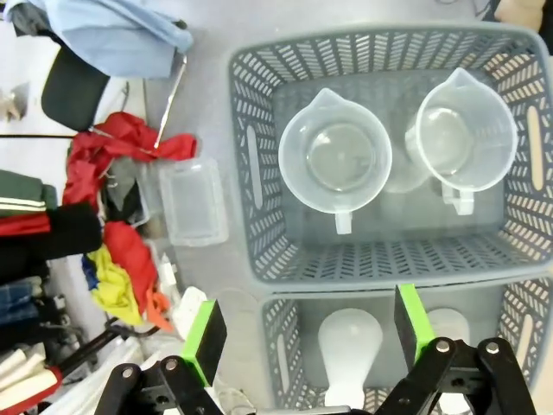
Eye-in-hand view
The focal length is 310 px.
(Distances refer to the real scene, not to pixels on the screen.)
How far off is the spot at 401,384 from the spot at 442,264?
22.3 centimetres.
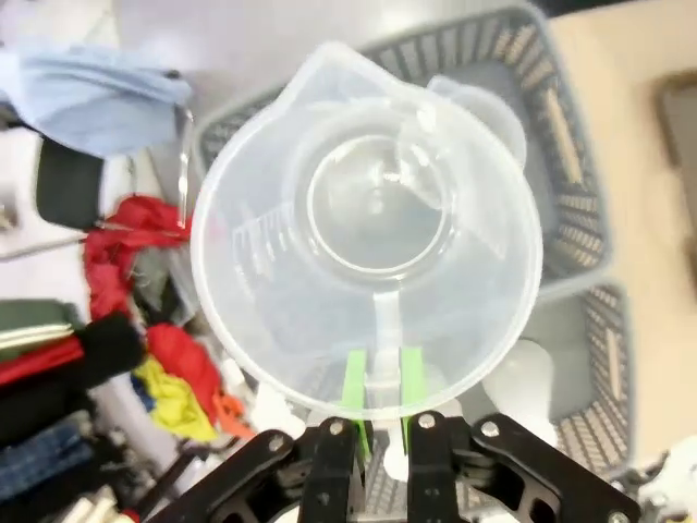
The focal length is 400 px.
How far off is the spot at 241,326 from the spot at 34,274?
241.9 centimetres.
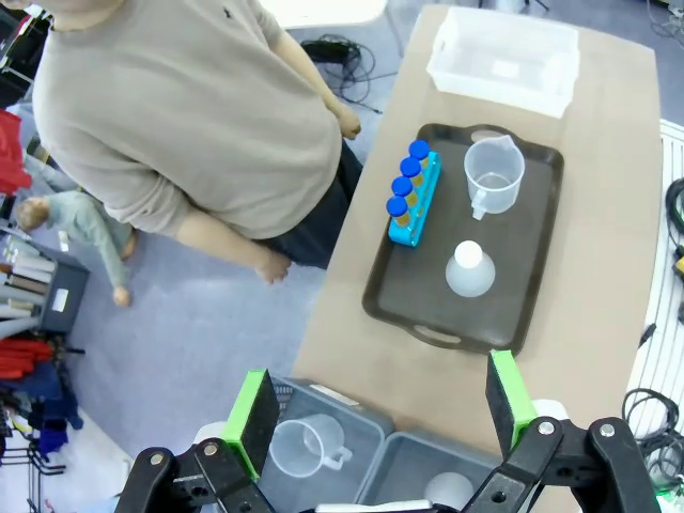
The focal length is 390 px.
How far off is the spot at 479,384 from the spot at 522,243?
25.4 centimetres.
